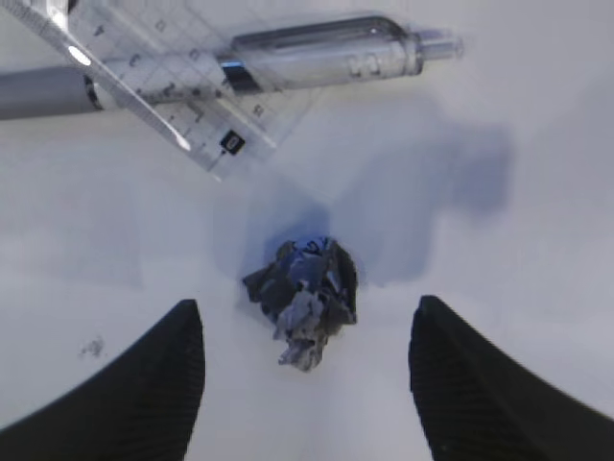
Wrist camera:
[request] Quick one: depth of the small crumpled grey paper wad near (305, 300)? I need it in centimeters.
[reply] 12.1 centimeters
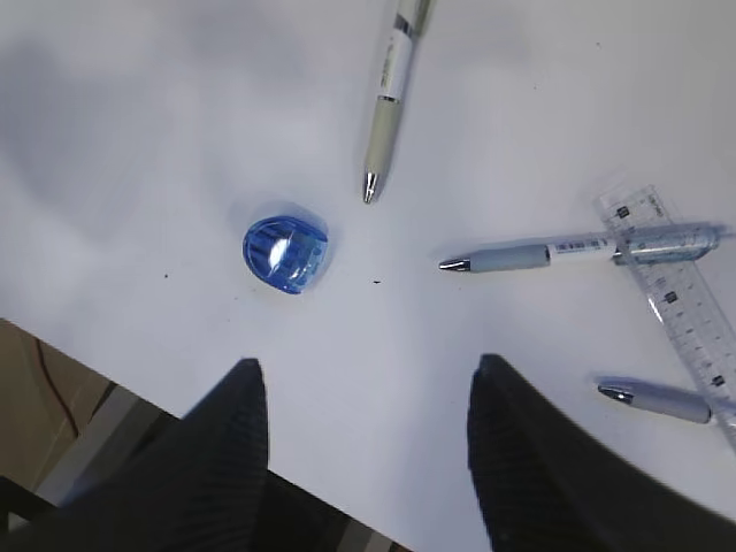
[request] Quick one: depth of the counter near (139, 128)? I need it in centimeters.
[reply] 31.2 centimeters
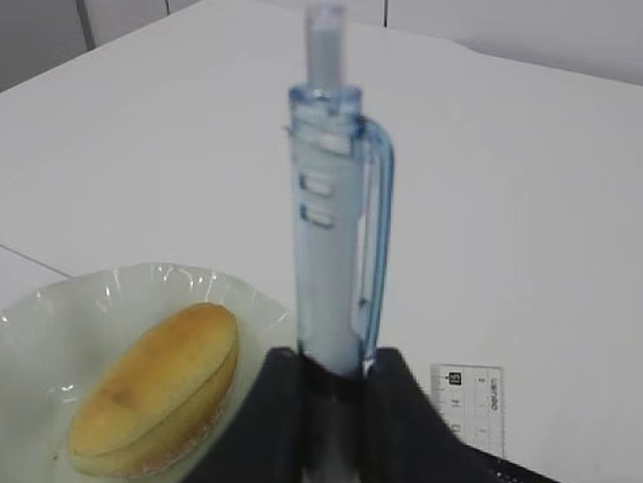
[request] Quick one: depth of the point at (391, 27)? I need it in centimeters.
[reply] 91.6 centimeters
